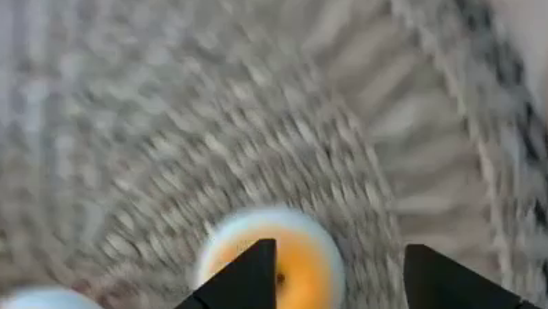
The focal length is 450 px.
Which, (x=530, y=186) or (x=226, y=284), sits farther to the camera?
(x=530, y=186)

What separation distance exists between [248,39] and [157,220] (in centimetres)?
7.5

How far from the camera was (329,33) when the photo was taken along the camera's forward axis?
16.7 cm

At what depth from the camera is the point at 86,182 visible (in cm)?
17.0

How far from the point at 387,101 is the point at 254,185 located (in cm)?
5.9

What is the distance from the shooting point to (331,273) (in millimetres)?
152

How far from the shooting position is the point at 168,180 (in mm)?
168

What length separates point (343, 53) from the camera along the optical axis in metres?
0.167

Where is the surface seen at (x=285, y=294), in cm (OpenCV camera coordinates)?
(0.4, 4.8, 15.0)

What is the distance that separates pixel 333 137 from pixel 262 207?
3.7 centimetres

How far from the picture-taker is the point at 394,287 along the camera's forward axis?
164 mm

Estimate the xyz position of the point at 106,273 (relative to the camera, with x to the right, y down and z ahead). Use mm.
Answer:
(-62, 45, 169)

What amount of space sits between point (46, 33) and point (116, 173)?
0.188 feet

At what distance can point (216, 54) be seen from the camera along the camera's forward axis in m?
0.169

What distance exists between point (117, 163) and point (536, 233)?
0.161 metres

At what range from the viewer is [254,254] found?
0.096 meters

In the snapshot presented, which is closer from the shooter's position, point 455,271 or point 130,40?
point 455,271

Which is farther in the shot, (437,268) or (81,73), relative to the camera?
(81,73)

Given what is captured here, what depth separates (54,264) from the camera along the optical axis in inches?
6.71

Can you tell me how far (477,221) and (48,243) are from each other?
0.162 meters

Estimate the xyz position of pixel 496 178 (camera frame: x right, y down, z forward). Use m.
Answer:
(0.085, 0.009, 0.165)
